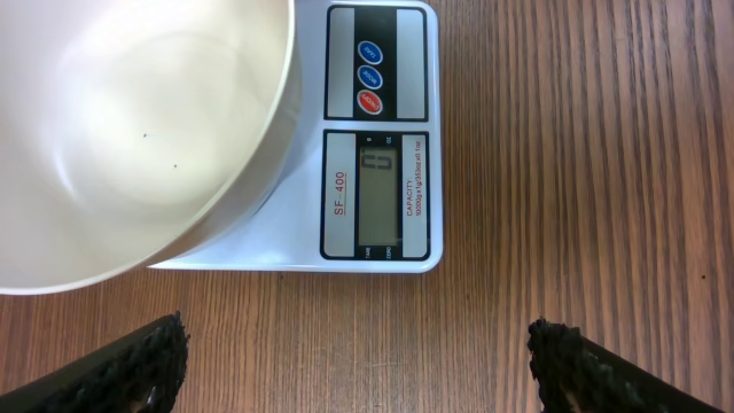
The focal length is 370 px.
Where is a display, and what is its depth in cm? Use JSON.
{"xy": [379, 156], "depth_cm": 19.6}
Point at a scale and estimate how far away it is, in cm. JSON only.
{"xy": [348, 218], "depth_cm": 19.1}
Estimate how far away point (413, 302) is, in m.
0.20
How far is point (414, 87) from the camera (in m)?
0.20
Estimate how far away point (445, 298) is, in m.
0.20
